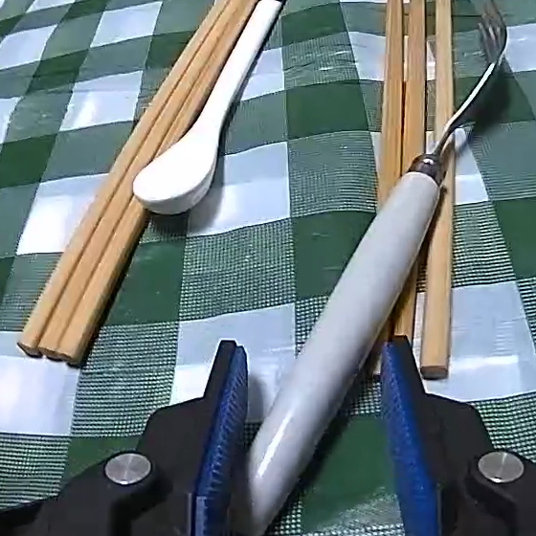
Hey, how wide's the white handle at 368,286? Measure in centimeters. 1.3 cm.
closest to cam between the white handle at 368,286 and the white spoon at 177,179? The white handle.
